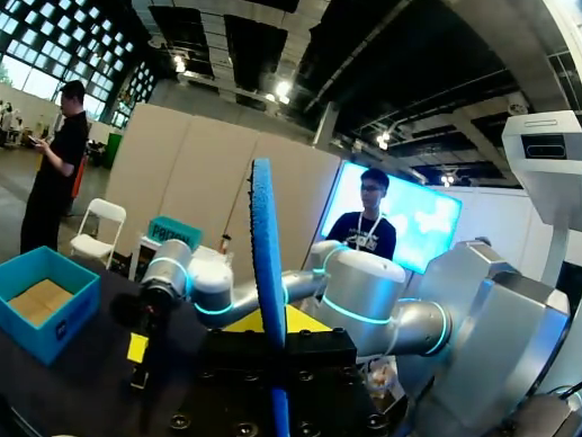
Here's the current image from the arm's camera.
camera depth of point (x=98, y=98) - 4.59 m
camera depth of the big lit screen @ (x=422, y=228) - 1.67 m
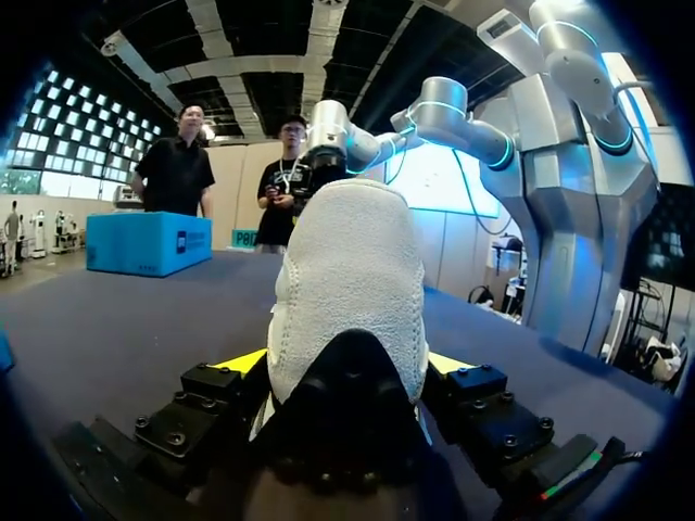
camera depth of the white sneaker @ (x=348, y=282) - 0.09 m
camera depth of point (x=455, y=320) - 0.32 m
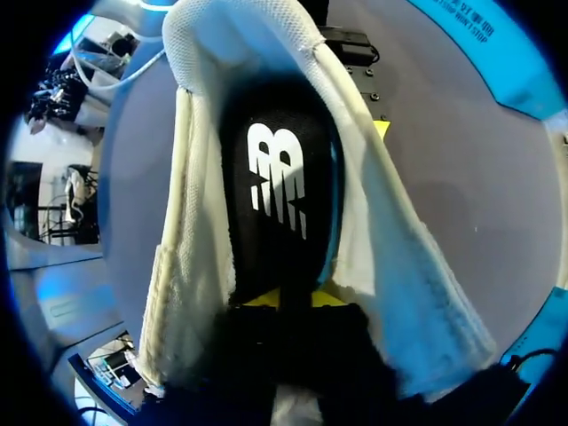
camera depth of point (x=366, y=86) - 0.09 m
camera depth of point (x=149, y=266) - 0.16 m
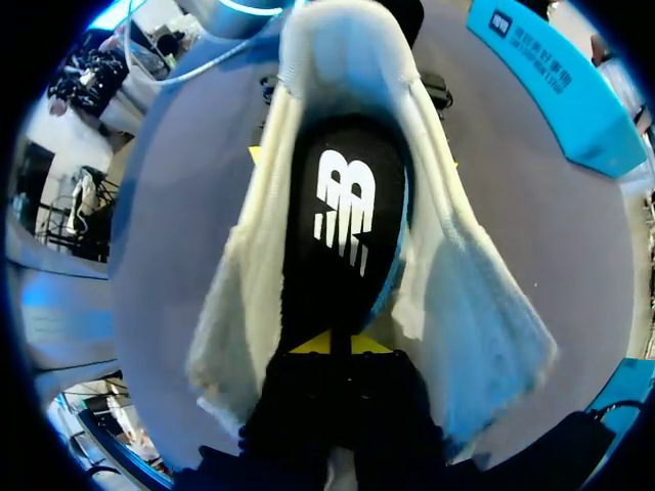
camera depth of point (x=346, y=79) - 0.07 m
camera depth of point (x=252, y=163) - 0.16 m
